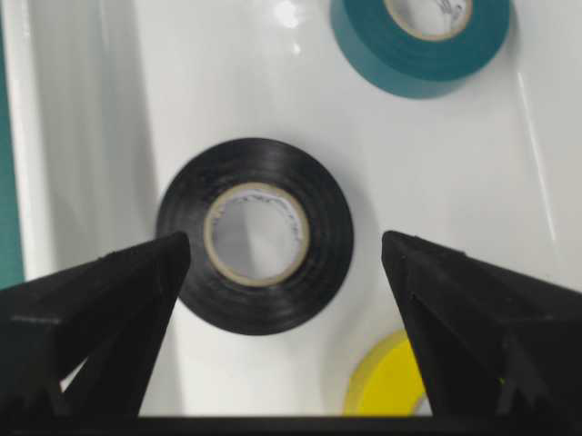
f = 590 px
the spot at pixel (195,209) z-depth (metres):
0.209
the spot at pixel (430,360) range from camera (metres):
0.123
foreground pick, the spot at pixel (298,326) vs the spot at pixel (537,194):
spot at pixel (298,326)
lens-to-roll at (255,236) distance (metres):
0.231
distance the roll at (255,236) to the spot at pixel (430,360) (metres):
0.118
